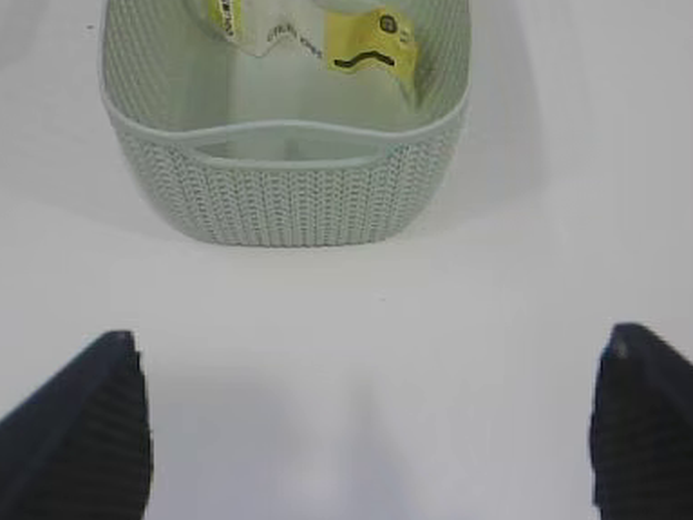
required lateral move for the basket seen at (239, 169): Left.
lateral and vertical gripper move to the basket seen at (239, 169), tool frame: Left: 2 in, down: 3 in.
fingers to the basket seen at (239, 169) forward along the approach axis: 9 in.
